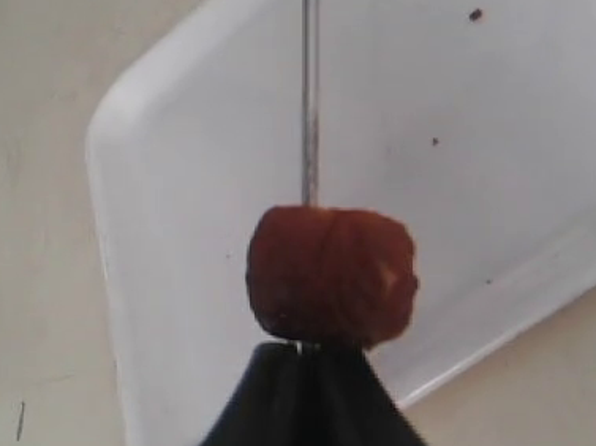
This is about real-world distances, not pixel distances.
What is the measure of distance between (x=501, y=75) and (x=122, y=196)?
15.0 centimetres

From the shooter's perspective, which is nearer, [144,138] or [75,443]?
[75,443]

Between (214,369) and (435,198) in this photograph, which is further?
(214,369)

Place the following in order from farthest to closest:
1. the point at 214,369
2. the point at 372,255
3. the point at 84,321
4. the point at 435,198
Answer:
the point at 84,321
the point at 214,369
the point at 435,198
the point at 372,255

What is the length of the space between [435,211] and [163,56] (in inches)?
5.98

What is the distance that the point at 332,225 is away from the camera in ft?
0.348

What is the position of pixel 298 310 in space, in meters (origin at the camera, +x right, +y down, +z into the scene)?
(0.000, 0.012, 0.105)

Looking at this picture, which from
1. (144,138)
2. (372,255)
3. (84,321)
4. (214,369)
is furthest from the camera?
(144,138)

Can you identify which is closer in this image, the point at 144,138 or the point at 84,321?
the point at 84,321

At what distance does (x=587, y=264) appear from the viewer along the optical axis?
0.169 metres

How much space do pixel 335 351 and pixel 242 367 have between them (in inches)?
4.52

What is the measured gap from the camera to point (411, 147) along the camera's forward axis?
0.219 meters

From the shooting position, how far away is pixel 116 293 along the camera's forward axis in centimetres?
27.0

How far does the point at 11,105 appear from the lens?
0.392 m

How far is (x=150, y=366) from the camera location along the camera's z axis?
244mm

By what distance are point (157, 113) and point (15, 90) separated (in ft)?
0.425

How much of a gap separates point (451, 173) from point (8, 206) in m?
0.219

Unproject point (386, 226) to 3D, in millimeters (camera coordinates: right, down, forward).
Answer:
(12, 1, 106)

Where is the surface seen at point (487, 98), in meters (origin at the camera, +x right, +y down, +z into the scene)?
(0.052, -0.034, 0.210)

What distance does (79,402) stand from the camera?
0.846 ft

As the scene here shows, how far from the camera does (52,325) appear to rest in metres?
0.286

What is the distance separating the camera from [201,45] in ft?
0.999

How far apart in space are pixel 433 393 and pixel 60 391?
5.51 inches
